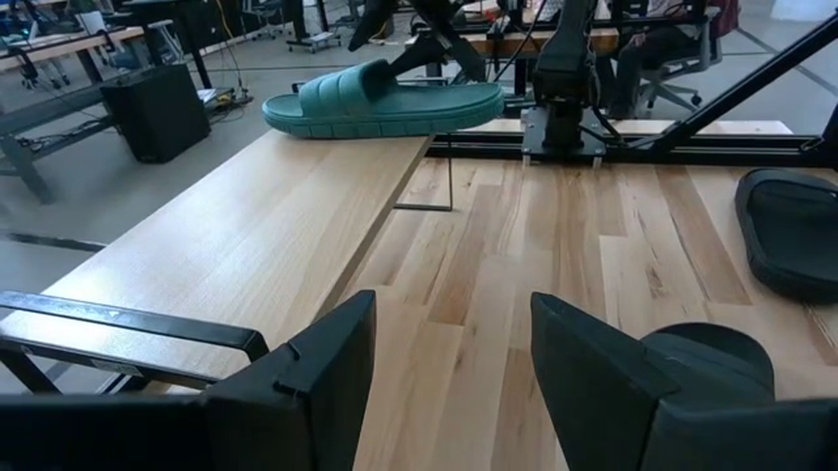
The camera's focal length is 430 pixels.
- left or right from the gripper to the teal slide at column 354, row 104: Left
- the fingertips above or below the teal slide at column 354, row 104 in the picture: Below
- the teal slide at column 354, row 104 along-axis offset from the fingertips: 36 cm
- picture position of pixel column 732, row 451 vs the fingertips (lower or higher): Lower
